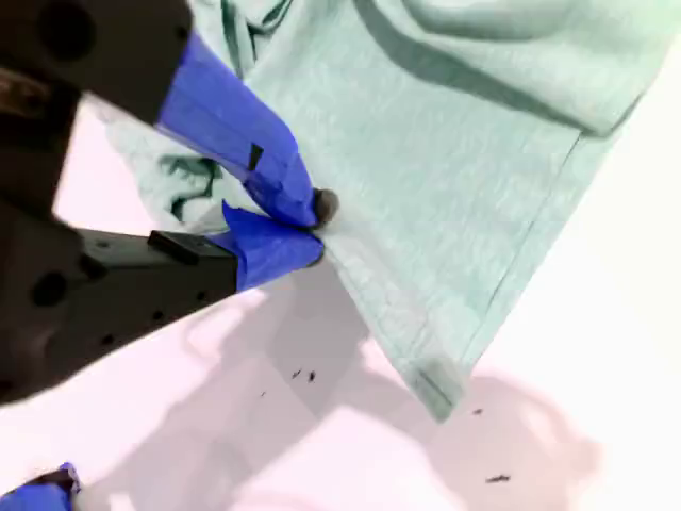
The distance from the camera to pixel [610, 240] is 6 in.
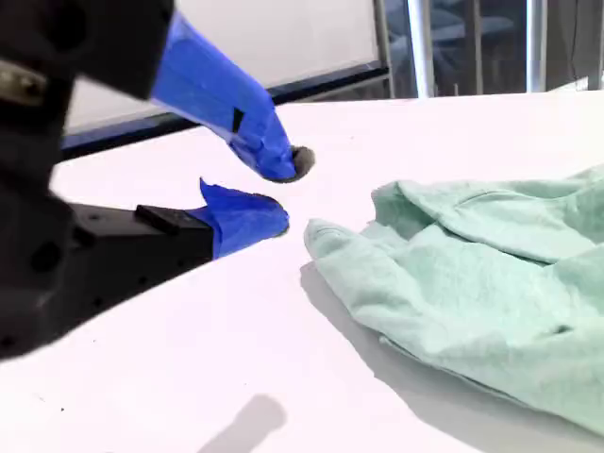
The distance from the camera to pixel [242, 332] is 8 in.
